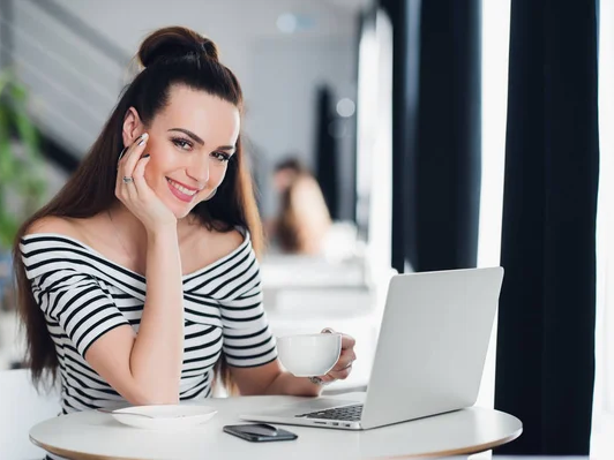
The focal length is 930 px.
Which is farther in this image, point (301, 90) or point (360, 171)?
point (301, 90)

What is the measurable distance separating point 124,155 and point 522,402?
931 millimetres

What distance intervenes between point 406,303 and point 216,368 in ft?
2.63

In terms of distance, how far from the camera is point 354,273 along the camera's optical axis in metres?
5.63

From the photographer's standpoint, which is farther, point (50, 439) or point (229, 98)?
point (229, 98)

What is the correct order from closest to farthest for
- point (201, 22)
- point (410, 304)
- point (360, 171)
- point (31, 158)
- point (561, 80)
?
point (410, 304)
point (561, 80)
point (31, 158)
point (360, 171)
point (201, 22)

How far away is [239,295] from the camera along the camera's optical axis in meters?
1.93

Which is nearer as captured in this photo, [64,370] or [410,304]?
[410,304]

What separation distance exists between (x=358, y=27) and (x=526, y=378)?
291 inches

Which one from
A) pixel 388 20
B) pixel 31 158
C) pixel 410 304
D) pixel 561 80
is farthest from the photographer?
pixel 31 158

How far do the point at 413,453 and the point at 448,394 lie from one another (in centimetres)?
29

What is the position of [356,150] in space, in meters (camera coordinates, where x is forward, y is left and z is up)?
(8.46, -0.44, 0.72)

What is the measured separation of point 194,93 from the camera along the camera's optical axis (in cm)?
176

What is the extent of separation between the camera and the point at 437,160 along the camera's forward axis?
2837mm

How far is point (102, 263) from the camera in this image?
5.78ft

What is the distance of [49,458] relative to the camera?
169 cm

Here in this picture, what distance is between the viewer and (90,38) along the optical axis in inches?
339

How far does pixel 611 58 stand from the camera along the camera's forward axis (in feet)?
5.82

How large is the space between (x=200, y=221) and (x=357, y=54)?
7009mm

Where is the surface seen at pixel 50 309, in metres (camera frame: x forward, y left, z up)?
(1.68, 0.46, -0.14)

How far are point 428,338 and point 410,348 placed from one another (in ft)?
0.14

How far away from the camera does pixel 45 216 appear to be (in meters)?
1.77

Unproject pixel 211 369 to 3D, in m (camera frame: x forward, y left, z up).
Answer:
(1.94, 0.20, -0.29)
